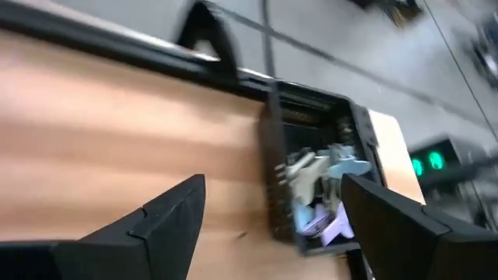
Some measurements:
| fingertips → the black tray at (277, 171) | 112mm. |
